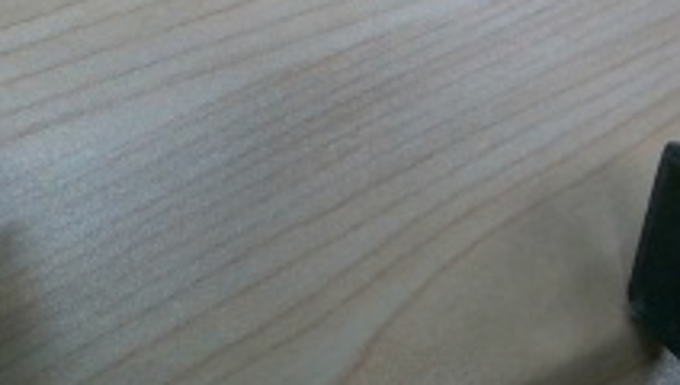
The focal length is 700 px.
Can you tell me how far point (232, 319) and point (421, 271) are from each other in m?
0.03

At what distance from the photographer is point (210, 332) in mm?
95

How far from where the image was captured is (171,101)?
4.18 inches

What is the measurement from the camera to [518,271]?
10.4cm

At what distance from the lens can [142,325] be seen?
93 mm

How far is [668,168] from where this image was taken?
0.09 m

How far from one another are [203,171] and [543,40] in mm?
61

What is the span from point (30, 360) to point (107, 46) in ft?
0.16

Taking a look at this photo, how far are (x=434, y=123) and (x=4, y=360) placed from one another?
7.1cm

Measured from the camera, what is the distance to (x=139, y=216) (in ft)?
0.32

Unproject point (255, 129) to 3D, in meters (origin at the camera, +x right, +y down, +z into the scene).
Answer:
(-0.013, -0.010, 0.107)

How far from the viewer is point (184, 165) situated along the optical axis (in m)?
0.10

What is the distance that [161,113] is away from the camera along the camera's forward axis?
10.5 centimetres

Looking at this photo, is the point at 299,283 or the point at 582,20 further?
the point at 582,20

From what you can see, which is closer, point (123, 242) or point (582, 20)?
point (123, 242)

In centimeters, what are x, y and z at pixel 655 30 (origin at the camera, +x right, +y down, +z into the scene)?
(5.2, -2.7, 12.4)

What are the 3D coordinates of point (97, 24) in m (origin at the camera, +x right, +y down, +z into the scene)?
(-0.040, -0.028, 0.110)

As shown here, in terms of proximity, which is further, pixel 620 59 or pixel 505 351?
pixel 620 59

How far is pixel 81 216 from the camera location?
9.7 cm

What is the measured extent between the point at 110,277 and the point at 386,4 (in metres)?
0.06

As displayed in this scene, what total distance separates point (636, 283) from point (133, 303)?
0.07 m
